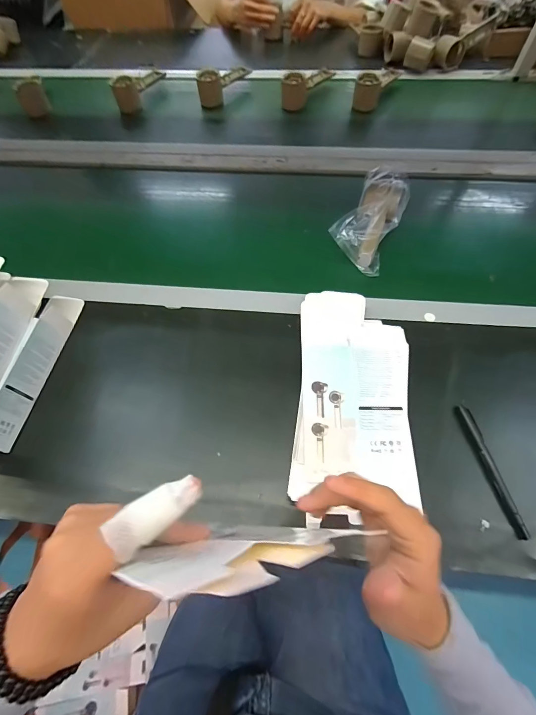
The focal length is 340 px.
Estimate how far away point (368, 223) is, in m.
0.521
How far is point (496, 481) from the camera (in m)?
0.380
